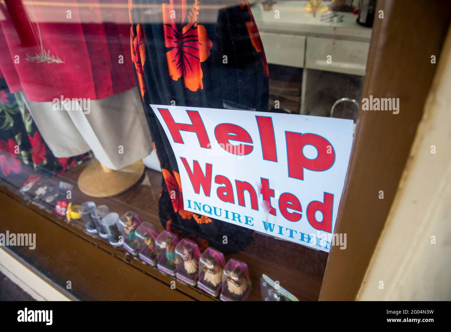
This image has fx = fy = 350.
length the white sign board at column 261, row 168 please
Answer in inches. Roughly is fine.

Roughly 15 inches

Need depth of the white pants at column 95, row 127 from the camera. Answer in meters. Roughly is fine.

Roughly 1.02 meters

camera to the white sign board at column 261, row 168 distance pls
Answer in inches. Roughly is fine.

Roughly 25 inches

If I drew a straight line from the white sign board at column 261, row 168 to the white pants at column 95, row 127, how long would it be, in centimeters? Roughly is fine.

Roughly 60 centimeters

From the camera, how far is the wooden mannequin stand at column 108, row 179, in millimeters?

Roughly 1217 millimeters

